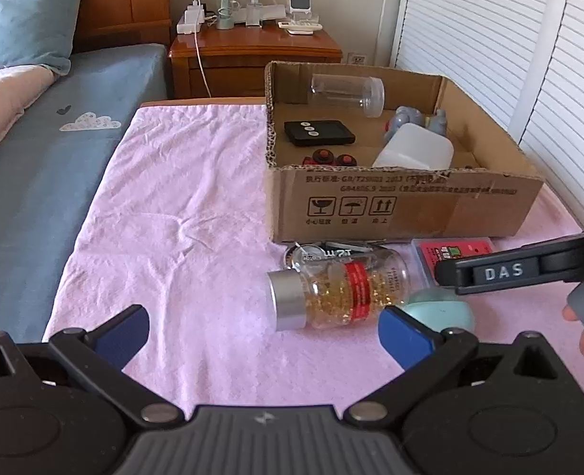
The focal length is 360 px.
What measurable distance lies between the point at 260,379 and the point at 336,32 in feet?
4.386

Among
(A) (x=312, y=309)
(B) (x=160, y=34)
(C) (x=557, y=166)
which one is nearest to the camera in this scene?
(A) (x=312, y=309)

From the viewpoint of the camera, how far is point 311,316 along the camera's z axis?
8.56 inches

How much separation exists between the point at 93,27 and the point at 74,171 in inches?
28.60

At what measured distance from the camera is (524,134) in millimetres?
625

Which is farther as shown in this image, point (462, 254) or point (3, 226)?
point (3, 226)

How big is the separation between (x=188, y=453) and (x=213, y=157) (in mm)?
350

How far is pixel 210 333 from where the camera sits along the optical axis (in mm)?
233

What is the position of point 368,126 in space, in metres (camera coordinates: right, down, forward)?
(0.097, -0.137, 0.420)

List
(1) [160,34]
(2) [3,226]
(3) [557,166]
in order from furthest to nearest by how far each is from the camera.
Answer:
(1) [160,34] → (3) [557,166] → (2) [3,226]

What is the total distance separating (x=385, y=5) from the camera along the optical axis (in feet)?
3.666

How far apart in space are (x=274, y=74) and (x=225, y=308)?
1.014ft

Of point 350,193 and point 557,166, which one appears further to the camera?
point 557,166

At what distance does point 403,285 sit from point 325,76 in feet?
0.943

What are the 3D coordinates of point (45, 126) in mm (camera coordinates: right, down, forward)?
(-489, -221, 559)

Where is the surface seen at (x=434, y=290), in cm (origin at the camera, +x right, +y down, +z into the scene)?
(10.7, 4.0, 24.8)

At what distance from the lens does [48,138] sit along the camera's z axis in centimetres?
53.2

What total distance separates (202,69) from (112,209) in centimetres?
70.6

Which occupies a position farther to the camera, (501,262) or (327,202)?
(327,202)

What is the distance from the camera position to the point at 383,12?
3.750 feet

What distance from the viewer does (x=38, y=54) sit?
64.3 cm

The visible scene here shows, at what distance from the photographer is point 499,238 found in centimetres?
31.7

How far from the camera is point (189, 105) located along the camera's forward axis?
1.499 ft
